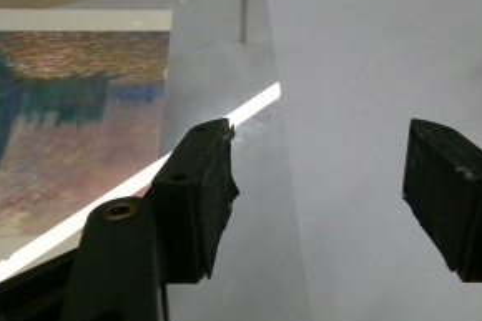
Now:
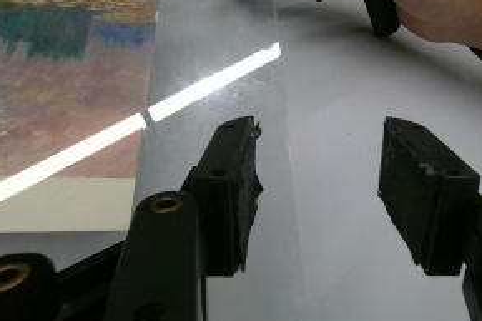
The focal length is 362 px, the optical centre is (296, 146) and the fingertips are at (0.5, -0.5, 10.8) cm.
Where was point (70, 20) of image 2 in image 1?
[90, 88]
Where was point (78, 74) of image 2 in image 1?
[98, 135]
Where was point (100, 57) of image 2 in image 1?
[117, 118]
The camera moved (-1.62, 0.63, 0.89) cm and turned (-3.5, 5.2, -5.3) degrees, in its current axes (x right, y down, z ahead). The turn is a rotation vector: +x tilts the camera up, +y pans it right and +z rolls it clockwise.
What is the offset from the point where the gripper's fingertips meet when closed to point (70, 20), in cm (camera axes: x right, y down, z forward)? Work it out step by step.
Match in image 1: (90, 88)
Lens distortion: small
Without the rotation = (90, 88) rotated by (3.5, -5.2, 5.3) degrees = (49, 39)
Shift in x = 49 - 70 = -21 px
Pixels from centre = 49 - 296 = -247 px
Depth = (focal length * move right - pixels from centre * move ahead) / shift = (362 * (-1.62) - (-247) * 0.89) / (-21) = (-586.44 - (-219.83)) / (-21) = -366.61 / (-21) = 17.5 cm
Right of the camera = (x - centre x) * depth / focal length = (70 - 296) * 17.5 / 362 = -10.9 cm
Down from the camera = (y - centre y) * depth / focal length = (20 - 146) * 17.5 / 362 = -6.1 cm
Offset = (right, down, depth) - fingertips = (-10.9, -6.1, 17.5) - (0.5, -0.5, 10.8) = (-11.4, -5.6, 6.7) cm
Is that point where the fingertips would close? no
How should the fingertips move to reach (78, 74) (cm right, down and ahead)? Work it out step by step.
Match in image 1: (98, 135)
Lens distortion: small
Without the rotation = (98, 135) rotated by (3.5, -5.2, 5.3) degrees = (55, 91)
Shift in x = 55 - 78 = -23 px
Pixels from centre = 55 - 296 = -241 px
Depth = (focal length * move right - pixels from centre * move ahead) / shift = (362 * (-1.62) - (-241) * 0.89) / (-23) = (-586.44 - (-214.49)) / (-23) = -371.95 / (-23) = 16.2 cm
Right of the camera = (x - centre x) * depth / focal length = (78 - 296) * 16.2 / 362 = -9.8 cm
Down from the camera = (y - centre y) * depth / focal length = (74 - 146) * 16.2 / 362 = -3.2 cm
Offset = (right, down, depth) - fingertips = (-9.8, -3.2, 16.2) - (0.5, -0.5, 10.8) = (-10.3, -2.7, 5.4) cm
Is that point where the fingertips would close? no
